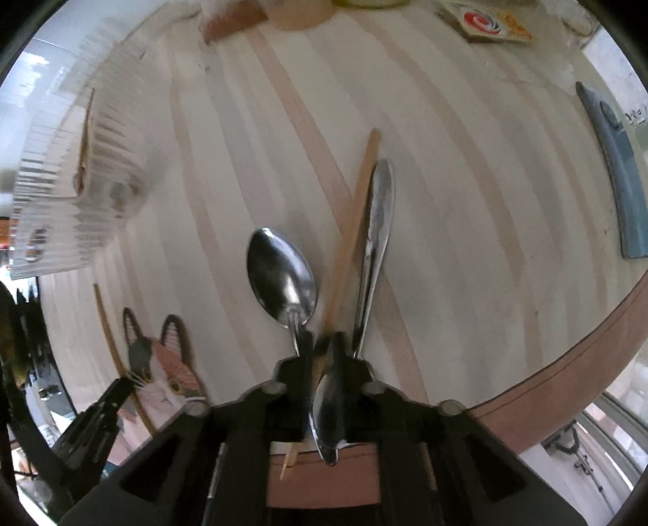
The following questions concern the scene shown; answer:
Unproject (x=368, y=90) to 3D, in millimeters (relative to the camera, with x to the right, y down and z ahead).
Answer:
(27, -107, 115)

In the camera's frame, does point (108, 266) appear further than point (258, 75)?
Yes

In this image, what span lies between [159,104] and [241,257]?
17.4 cm

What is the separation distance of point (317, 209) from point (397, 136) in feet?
0.196

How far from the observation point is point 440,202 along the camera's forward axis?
113 millimetres

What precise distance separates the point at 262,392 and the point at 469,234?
0.118 metres

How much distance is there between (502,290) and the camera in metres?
0.109

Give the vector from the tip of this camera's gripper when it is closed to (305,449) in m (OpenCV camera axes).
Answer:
(-0.013, 0.082, 0.011)

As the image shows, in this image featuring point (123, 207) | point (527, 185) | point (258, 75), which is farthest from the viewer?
point (123, 207)

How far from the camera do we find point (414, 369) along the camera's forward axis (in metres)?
0.122

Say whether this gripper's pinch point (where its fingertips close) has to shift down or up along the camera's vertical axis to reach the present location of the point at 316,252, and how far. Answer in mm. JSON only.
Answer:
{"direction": "up", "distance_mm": 48}

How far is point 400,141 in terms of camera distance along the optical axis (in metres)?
0.115

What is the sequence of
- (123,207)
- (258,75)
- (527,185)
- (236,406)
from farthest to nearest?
(123,207) → (258,75) → (527,185) → (236,406)

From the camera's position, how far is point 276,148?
129 millimetres

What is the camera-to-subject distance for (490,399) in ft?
0.369

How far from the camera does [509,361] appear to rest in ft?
0.359

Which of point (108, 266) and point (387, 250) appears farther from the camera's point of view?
point (108, 266)

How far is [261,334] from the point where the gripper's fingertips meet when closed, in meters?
0.038

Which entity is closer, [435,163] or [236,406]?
[236,406]

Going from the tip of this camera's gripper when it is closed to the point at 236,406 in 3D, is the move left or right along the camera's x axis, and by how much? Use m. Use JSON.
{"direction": "left", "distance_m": 0.029}

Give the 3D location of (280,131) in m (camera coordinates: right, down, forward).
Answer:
(-0.024, -0.084, 0.128)

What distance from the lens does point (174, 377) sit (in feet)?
0.524

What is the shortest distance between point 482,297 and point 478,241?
0.029 metres

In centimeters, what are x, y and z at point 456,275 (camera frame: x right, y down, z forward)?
(6.8, 0.0, 11.4)

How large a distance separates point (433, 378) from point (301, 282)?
0.089 m

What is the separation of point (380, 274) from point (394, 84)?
114 millimetres

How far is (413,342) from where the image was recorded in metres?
0.121
